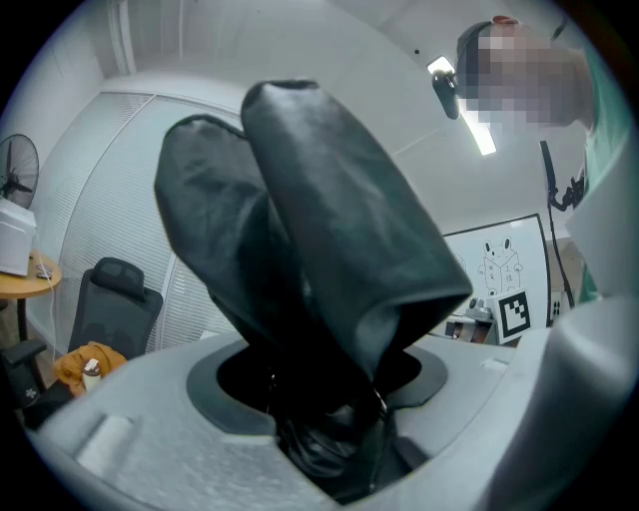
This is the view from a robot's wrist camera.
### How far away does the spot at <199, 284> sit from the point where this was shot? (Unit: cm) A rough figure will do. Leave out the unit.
77

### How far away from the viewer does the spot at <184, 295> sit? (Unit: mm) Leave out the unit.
712

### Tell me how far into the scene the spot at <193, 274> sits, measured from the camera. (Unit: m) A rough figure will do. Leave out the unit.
0.75

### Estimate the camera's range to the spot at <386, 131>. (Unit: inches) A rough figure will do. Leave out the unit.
63

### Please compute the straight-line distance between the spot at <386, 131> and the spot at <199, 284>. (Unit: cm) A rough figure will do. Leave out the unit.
263

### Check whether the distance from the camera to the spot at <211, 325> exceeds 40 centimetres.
yes

